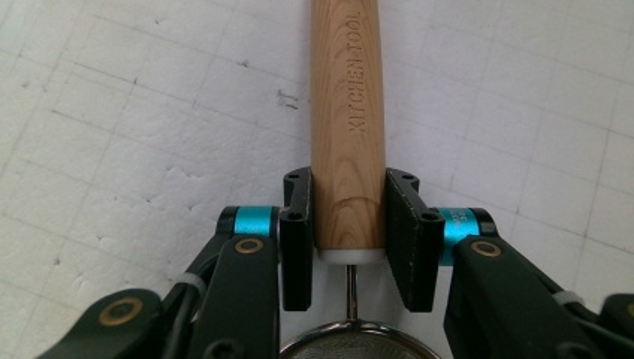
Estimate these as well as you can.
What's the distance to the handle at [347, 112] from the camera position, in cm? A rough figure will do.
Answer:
8
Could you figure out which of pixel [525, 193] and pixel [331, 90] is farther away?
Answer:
pixel [525, 193]
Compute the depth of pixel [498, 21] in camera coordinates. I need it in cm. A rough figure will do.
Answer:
12
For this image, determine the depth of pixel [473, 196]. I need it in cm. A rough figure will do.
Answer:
11
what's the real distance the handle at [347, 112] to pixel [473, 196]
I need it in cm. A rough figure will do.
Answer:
6
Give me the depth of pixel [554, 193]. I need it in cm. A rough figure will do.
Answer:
11
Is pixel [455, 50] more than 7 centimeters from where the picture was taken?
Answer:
Yes
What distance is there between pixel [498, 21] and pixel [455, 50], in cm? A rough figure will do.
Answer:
2
